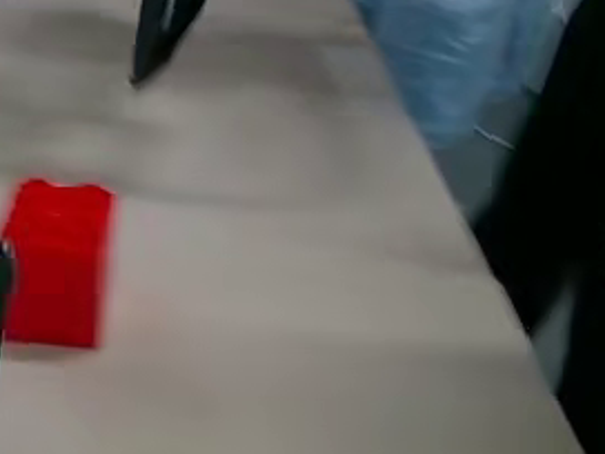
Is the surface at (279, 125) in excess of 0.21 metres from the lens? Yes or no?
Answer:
Yes
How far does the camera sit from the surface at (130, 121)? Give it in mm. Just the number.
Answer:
351
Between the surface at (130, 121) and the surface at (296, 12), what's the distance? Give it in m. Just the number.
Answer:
0.171
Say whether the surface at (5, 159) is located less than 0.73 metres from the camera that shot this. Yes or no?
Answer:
Yes
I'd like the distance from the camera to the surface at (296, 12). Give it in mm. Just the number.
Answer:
489
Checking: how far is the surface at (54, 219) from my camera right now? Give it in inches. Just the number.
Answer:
9.3
